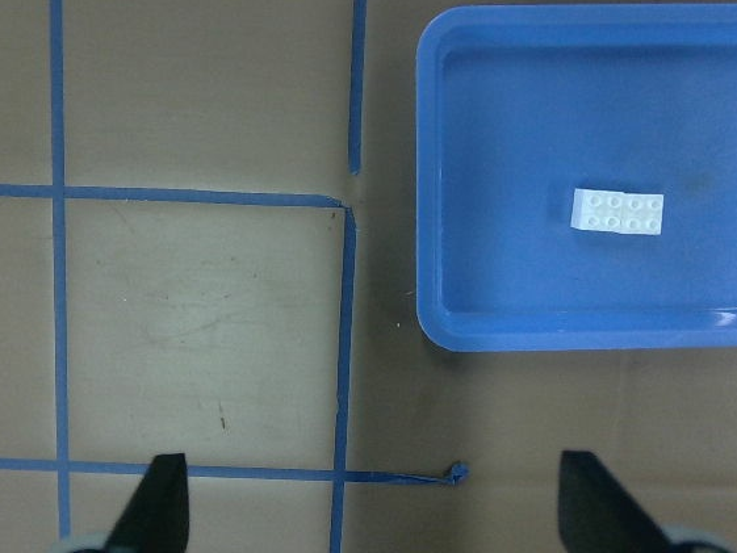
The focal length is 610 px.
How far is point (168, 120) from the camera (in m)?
0.494
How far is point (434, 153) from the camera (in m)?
0.469
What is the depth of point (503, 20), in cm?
45.5
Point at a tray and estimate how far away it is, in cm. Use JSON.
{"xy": [545, 100], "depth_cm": 49.2}
